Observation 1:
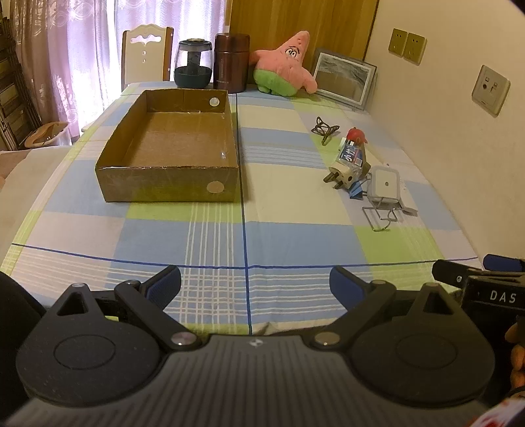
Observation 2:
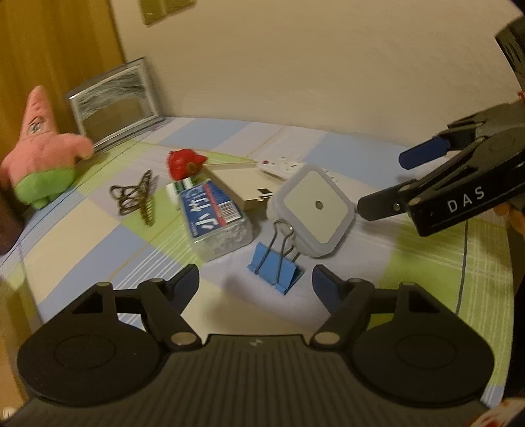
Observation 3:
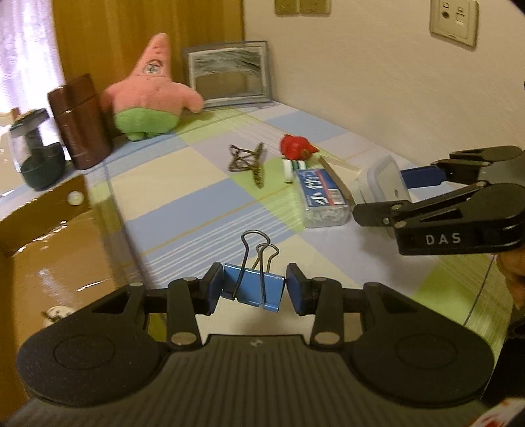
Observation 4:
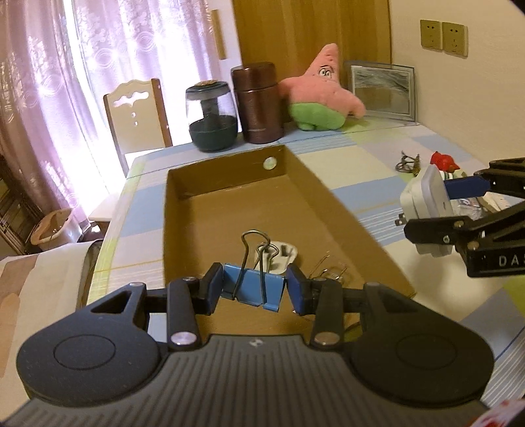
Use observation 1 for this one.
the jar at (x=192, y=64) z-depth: 66 centimetres
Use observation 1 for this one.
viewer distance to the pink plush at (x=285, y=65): 65 centimetres
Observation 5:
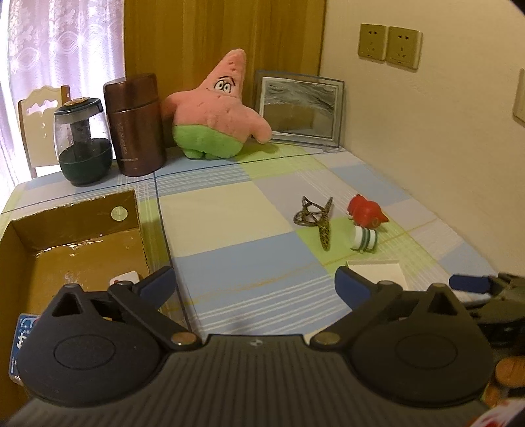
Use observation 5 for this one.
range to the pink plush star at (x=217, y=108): 43 centimetres
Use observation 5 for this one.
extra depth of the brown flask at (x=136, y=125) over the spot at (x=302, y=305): 15 centimetres
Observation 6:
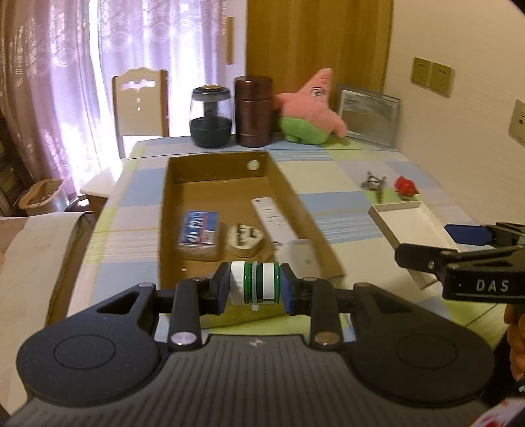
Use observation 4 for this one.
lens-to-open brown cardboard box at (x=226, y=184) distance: 44 centimetres
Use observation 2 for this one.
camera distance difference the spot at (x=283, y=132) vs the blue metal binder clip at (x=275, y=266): 20 centimetres
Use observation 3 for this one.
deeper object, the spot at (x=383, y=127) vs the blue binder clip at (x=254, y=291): the spot at (x=383, y=127)
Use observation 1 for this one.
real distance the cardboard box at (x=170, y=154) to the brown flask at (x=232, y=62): 41 centimetres
